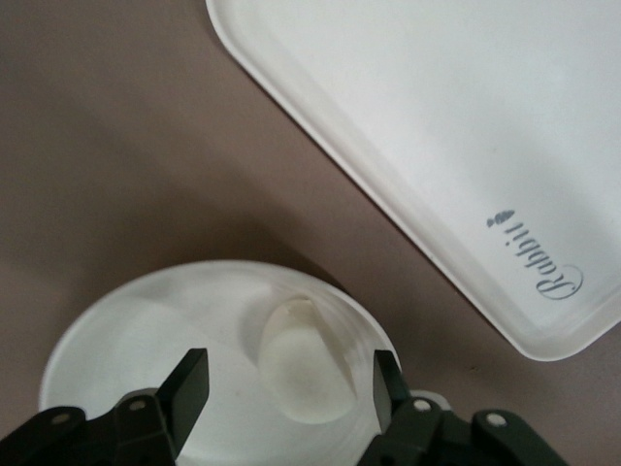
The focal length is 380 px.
**Question:** Suppose you trimmed away the left half of the picture. Would most of the plate located at column 146, row 339 remain?
**Answer:** no

**Question:** Should the camera swing left or right to carry the plate located at column 146, row 339 away from the centre of the view?
**Answer:** right

